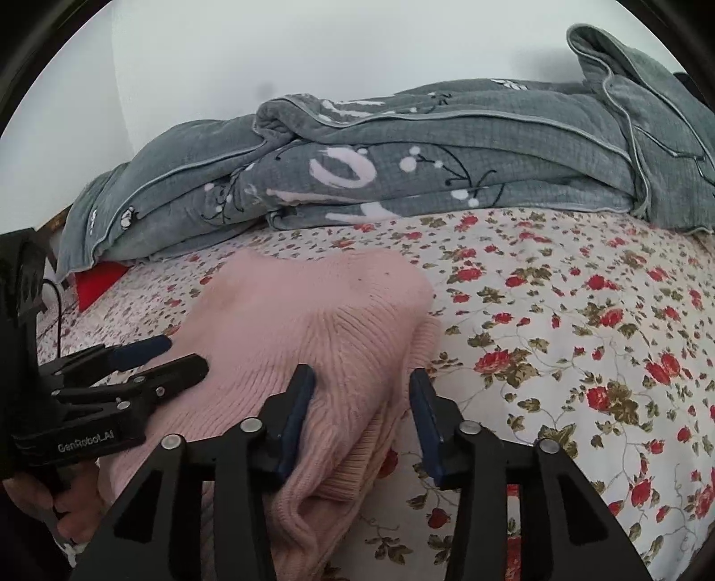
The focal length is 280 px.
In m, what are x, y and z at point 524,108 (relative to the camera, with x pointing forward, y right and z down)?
(0.250, 0.215, -0.261)

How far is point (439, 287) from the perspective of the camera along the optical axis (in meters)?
0.227

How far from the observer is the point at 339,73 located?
0.500m

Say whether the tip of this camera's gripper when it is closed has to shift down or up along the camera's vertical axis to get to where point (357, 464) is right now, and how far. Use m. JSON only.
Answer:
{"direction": "down", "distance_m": 0.026}

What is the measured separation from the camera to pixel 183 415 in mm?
113

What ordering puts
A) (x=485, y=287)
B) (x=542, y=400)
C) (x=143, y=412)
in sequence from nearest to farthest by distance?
(x=143, y=412)
(x=542, y=400)
(x=485, y=287)

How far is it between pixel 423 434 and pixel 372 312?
0.223ft

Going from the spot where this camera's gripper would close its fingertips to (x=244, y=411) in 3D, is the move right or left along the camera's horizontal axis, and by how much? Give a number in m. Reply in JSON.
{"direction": "left", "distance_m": 0.055}

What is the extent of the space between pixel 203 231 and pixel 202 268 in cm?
10.4

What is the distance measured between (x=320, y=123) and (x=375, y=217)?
18.9 cm

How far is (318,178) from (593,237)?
0.364 m

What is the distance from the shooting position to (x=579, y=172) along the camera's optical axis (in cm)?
25.7

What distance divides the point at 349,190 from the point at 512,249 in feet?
0.746

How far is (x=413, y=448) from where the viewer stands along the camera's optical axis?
0.385 ft

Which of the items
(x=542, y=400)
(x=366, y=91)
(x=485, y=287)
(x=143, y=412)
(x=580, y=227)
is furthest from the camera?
(x=366, y=91)

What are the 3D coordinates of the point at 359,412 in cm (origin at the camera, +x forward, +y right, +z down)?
(10.2, -0.1, 4.2)

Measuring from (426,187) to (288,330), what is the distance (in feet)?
0.934

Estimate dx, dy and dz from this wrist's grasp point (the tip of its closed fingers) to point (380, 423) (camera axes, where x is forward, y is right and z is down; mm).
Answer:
(-16, 7, 16)

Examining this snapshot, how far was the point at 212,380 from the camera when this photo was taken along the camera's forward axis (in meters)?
0.135

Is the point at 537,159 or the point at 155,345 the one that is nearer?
the point at 155,345

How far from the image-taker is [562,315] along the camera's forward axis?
0.516ft

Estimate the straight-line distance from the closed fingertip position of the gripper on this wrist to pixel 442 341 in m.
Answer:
0.068

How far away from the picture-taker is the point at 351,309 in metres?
0.140

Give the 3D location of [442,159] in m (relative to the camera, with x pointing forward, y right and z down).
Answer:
(0.311, 0.103, -0.187)

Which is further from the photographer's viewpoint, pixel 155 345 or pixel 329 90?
pixel 329 90

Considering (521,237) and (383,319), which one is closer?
(383,319)

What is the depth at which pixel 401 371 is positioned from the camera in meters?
0.133
